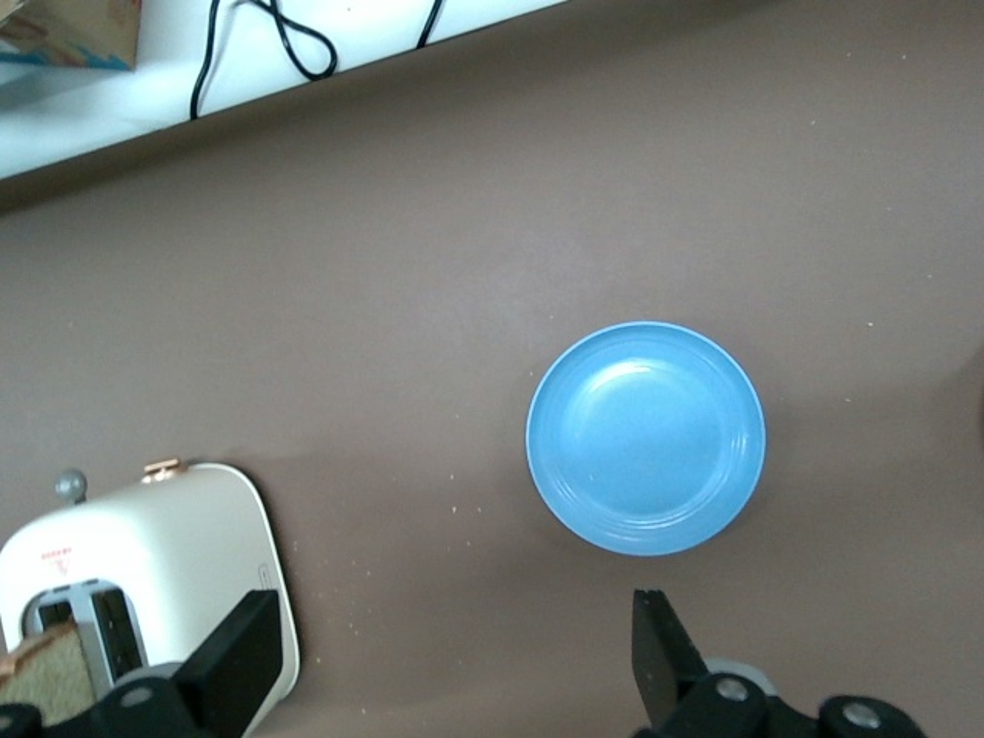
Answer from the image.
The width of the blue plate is 19.9 centimetres.
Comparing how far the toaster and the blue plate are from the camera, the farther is the blue plate.
